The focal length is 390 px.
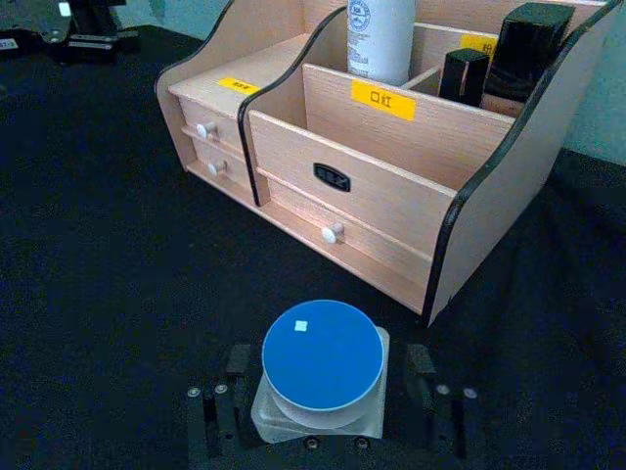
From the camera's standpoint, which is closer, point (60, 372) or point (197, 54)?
point (60, 372)

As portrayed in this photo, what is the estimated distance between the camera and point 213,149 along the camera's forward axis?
34.5 cm

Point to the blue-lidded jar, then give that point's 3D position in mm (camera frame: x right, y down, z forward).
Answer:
(323, 367), at (5, 55, 160)

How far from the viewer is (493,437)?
0.187 m

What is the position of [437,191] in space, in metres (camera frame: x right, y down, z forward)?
(0.063, -0.022, 0.190)

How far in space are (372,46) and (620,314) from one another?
8.85 inches

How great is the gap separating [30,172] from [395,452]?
0.461 m

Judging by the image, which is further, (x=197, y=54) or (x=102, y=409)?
(x=197, y=54)

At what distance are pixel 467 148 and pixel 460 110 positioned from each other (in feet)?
0.077

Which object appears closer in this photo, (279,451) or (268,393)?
(279,451)

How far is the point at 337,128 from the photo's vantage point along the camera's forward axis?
0.297 meters

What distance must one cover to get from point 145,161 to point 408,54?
0.937ft

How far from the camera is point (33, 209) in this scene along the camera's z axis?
0.359 metres

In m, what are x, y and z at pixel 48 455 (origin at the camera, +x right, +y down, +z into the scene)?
(-0.136, 0.115, 0.198)

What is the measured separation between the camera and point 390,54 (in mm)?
253

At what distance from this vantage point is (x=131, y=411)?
0.694 feet

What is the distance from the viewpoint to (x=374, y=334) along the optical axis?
6.62 inches

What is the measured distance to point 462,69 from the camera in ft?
0.746
